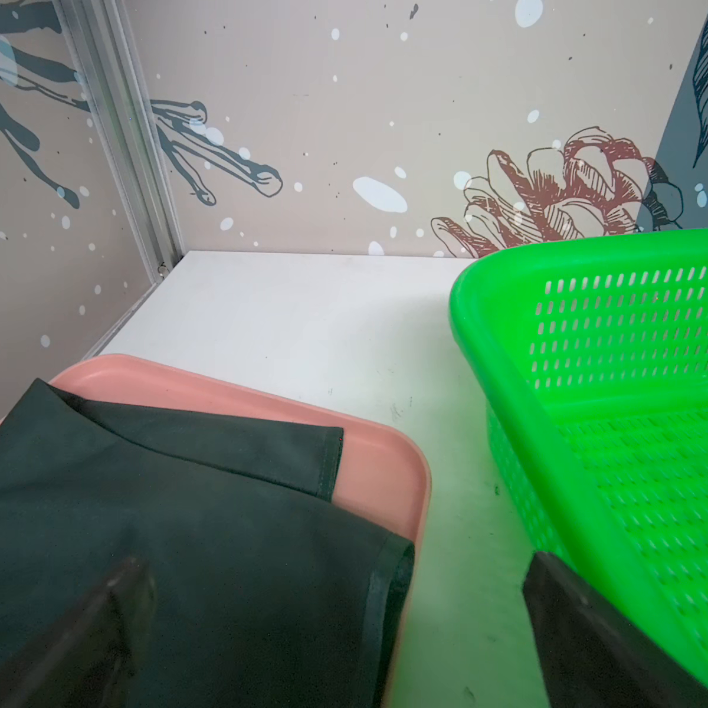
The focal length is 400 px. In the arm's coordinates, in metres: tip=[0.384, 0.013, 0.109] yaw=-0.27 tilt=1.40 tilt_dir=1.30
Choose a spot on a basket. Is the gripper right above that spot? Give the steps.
Basket: at (695, 367)
Spot straight below the gripper: (345, 687)
Offset right in the image ≈ 0.231 m
Offset up in the image ≈ 0.152 m
Image right, in the arm's axes = (cos(yaw), sin(yaw)) = (cos(-0.27), sin(-0.27)) = (0.964, -0.267)
Image up, in the arm's axes = (-sin(yaw), cos(yaw)) = (0.267, 0.964)
Move = offset right × image right + offset up × image up = 0.231 × (0.964, -0.267) + 0.152 × (0.267, 0.964) = (0.263, 0.085) m
Goal = tip + move = (0.384, 0.013) + (0.263, 0.085) = (0.647, 0.098) m
Distance to move = √(0.263² + 0.085²) = 0.276 m
Lined up (within 0.02 m)? 0.276 ≥ 0.02, so no
